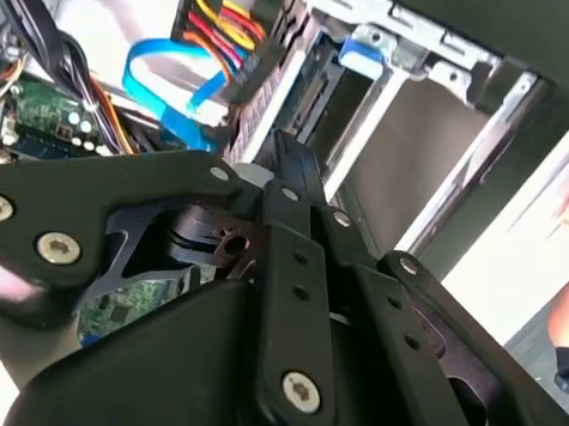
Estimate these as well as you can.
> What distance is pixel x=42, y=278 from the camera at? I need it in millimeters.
roughly 65 millimeters
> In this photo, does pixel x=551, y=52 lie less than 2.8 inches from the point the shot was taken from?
nope
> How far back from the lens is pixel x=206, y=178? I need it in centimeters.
roughly 11.1 centimeters
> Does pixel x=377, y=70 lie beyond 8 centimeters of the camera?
yep
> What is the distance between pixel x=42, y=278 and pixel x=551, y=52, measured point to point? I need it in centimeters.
roughly 17.8 centimeters
